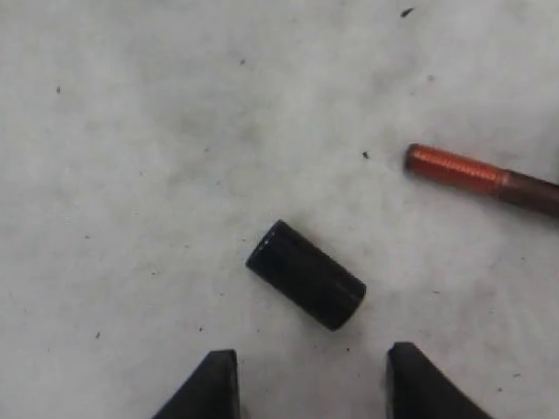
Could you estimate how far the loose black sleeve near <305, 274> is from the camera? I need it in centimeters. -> 14.5
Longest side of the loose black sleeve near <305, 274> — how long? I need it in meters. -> 0.034
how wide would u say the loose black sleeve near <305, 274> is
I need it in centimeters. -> 1.7
